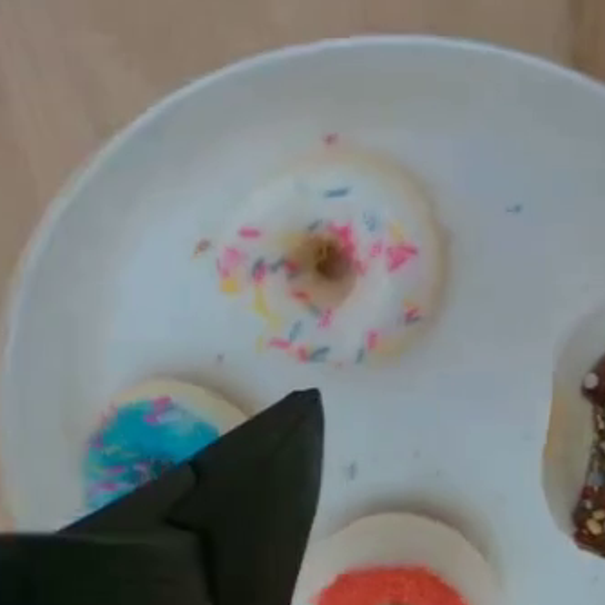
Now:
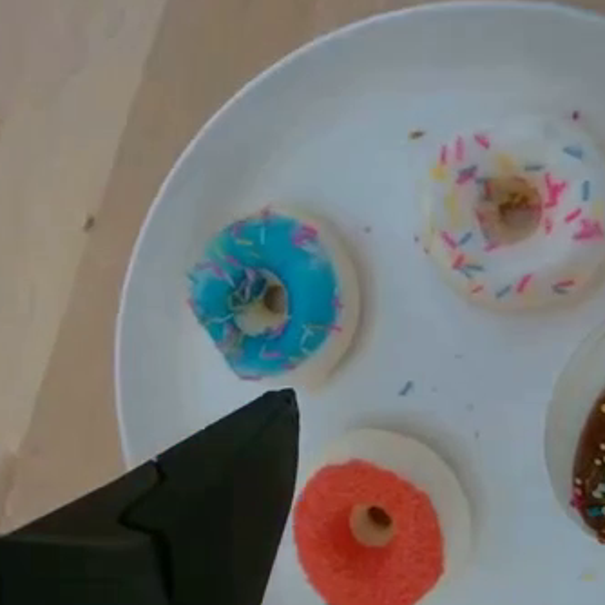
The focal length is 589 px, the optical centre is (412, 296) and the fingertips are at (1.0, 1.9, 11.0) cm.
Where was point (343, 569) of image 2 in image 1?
out of view
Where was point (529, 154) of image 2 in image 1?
[302, 215]
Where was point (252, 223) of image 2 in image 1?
[108, 427]
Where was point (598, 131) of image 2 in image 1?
[361, 147]
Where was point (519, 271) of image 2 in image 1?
[361, 329]
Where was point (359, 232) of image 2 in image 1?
[214, 364]
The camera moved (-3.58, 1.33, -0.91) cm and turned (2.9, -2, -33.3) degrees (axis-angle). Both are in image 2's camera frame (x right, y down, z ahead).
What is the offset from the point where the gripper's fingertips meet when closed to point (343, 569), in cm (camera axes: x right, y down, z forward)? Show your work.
Match in image 1: out of view, so can't triangulate
Depth by eye ≈ 15.6 cm
Right of the camera = (x − centre x) × depth ÷ focal length = (343 − 412) × 15.6 ÷ 589 = -1.8 cm
Down from the camera = (y − centre y) × depth ÷ focal length = (569 − 296) × 15.6 ÷ 589 = 7.2 cm
Offset = (right, down, depth) − fingertips = (-1.8, 7.2, 15.6) − (1.0, 1.9, 11.0) = (-2.8, 5.3, 4.6) cm
If I closed now, would that point be between the fingertips? no
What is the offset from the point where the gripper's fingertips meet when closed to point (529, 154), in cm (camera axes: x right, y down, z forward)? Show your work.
Match in image 1: (302, 215)
Lens distortion: small
Corrected for the turn = (302, 215) rotated by (-2.9, 2, 33.3) degrees = (376, 203)
Shift in x = 376 − 529 = -153 px
Pixels from centre = 376 − 412 = -36 px
Depth = (focal length × move right − pixels from centre × move ahead) ÷ shift = (589 × (-3.58) − (-36) × (-0.91)) ÷ (-153) = (-2108.62 − 32.76) ÷ (-153) = -2141.38 ÷ (-153) = 14.0 cm
Right of the camera = (x − centre x) × depth ÷ focal length = (529 − 412) × 14.0 ÷ 589 = 2.8 cm
Down from the camera = (y − centre y) × depth ÷ focal length = (154 − 296) × 14.0 ÷ 589 = -3.4 cm
Offset = (right, down, depth) − fingertips = (2.8, -3.4, 14.0) − (1.0, 1.9, 11.0) = (1.8, -5.3, 3.0) cm
If I closed now, would that point be between the fingertips? no
